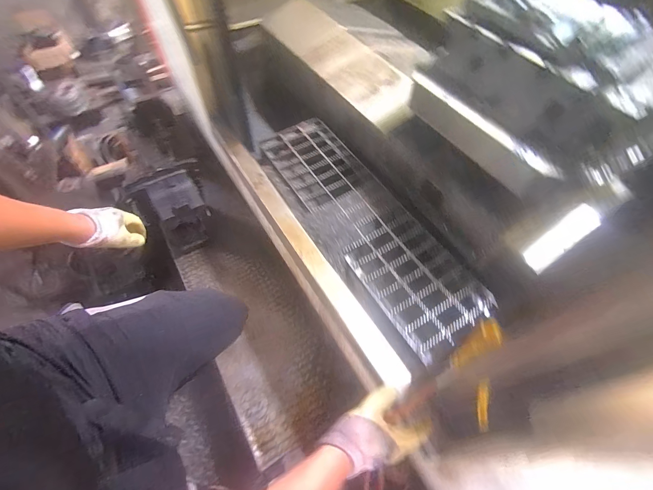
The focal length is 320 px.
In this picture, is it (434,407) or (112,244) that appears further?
(434,407)

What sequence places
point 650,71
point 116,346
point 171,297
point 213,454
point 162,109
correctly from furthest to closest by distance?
point 162,109 > point 213,454 > point 650,71 > point 171,297 > point 116,346

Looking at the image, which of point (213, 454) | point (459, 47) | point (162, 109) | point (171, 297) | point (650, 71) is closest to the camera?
point (171, 297)

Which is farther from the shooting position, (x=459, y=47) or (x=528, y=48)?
(x=459, y=47)

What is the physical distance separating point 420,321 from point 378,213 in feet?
1.413

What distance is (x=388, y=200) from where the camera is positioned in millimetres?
1214

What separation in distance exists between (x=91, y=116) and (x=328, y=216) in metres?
2.168

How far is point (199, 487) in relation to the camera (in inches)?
46.18

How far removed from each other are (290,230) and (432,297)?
0.516m

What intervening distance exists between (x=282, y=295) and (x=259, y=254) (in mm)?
222

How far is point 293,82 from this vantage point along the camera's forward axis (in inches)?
65.02

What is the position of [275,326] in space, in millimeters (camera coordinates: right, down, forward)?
(-201, 324, 1272)

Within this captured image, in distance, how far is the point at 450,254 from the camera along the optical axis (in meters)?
1.084

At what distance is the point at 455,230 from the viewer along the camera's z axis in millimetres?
1081

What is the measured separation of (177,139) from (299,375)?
52.43 inches

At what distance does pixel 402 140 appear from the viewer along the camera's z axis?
4.032 feet

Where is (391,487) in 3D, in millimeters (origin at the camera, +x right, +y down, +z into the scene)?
(202, 752, 989)

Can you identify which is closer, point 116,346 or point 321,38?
point 116,346

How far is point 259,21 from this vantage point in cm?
183.0

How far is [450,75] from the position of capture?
1.086m

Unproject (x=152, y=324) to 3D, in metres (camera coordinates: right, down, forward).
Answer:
(-0.330, 0.151, 0.605)

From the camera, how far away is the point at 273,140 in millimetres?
1395

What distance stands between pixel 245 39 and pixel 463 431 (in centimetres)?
221.4
